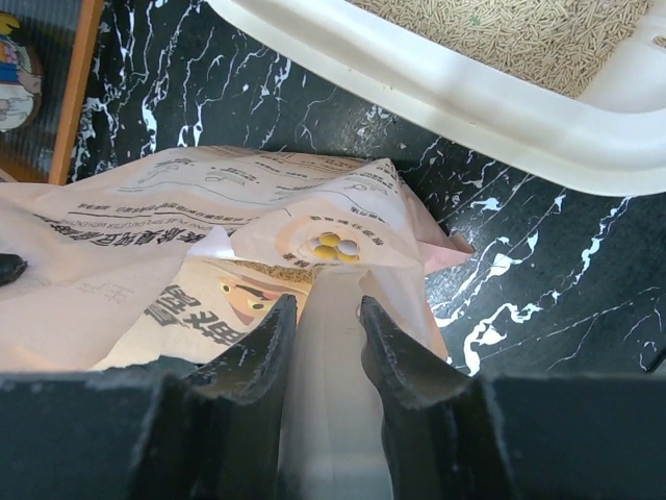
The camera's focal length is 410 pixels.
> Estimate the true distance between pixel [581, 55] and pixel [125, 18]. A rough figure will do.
0.41 m
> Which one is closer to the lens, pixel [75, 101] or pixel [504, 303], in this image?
Pixel [504, 303]
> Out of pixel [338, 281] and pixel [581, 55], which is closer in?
Pixel [338, 281]
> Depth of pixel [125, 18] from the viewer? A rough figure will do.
0.40 m
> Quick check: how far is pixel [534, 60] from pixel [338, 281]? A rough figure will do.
0.23 m
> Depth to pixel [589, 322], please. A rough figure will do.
0.31 m
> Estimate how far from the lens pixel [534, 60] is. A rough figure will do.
0.27 m
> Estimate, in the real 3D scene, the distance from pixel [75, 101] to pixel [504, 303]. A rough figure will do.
0.46 m
